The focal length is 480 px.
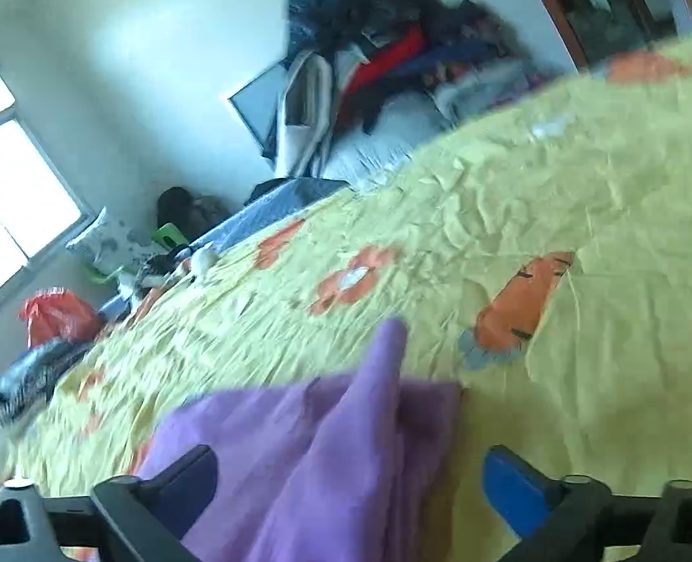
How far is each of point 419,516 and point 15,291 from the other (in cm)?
268.5

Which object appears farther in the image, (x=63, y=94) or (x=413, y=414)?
(x=63, y=94)

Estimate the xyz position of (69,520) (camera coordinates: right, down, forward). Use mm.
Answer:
(-54, 45, 74)

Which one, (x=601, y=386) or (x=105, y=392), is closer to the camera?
(x=601, y=386)

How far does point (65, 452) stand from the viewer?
0.56 meters

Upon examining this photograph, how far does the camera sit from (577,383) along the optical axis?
0.19 m

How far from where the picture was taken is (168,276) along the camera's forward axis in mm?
1077

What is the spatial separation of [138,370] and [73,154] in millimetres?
2712

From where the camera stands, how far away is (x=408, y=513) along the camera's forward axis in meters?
0.18

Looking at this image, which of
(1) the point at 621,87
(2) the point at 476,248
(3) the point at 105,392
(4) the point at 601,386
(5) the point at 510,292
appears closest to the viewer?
(4) the point at 601,386

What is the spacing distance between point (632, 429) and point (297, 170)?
2.12 m

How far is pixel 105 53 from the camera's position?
2665mm

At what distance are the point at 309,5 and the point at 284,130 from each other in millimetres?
648

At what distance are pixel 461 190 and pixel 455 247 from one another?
0.373ft

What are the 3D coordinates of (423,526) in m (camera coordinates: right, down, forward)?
(0.032, 0.101, 0.181)

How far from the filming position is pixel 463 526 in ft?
0.56

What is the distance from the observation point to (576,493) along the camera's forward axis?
80 mm

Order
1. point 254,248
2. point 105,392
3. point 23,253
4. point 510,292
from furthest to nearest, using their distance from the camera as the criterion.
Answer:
point 23,253, point 254,248, point 105,392, point 510,292

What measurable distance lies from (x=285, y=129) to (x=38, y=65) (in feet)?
7.21

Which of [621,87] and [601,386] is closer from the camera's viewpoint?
[601,386]

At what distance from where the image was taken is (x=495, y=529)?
16.0cm

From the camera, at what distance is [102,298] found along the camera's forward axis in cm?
240.9

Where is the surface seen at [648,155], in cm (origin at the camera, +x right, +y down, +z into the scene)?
(22.5, -10.2, 30.5)
